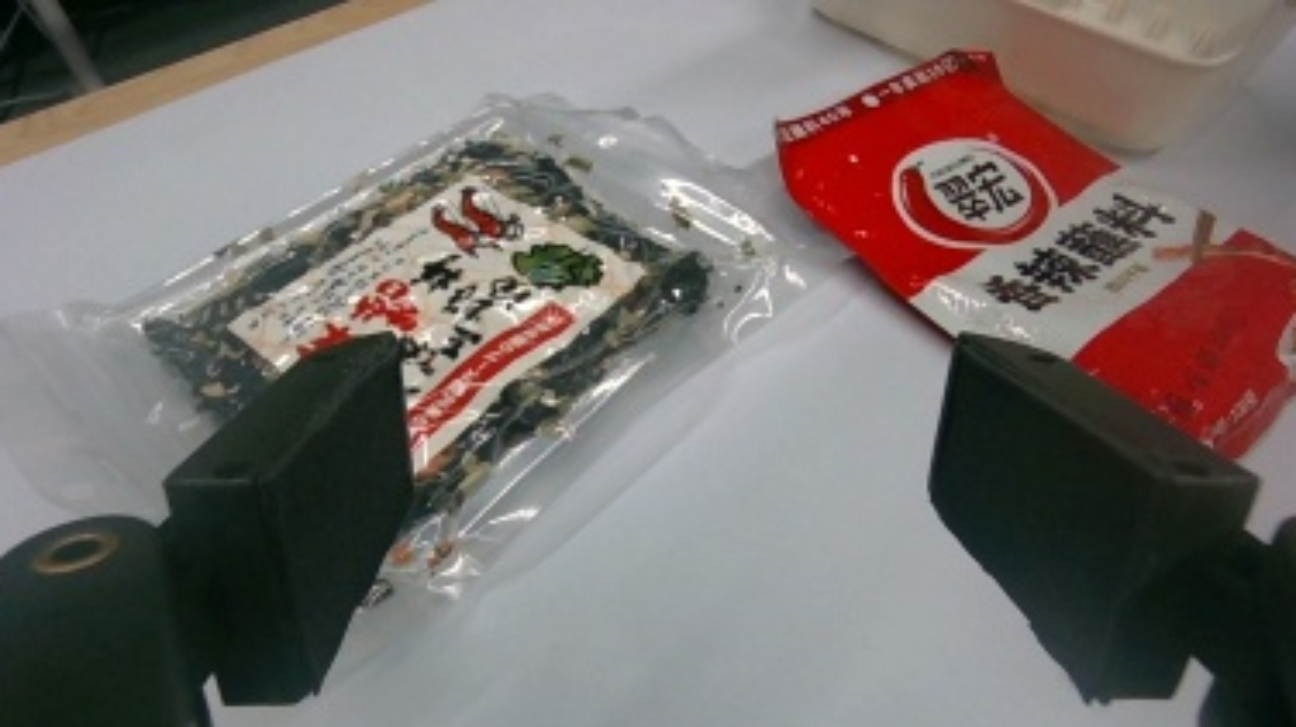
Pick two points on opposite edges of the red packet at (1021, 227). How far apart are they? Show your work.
True span ≈ 21.0 cm
Edge pixels: (834, 108), (1287, 397)
Span in the image = sqrt((1287 - 834)^2 + (397 - 108)^2) = 537 px
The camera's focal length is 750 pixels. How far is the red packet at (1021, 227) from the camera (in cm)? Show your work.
Depth = focal length * true span / span in the image = 750 * 21.0 / 537 = 29.3 cm
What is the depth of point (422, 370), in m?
0.254
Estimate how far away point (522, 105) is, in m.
0.356
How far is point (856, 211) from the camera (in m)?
0.312
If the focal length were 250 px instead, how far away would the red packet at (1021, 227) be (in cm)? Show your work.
Depth = focal length * true span / span in the image = 250 * 21.0 / 537 = 9.8 cm
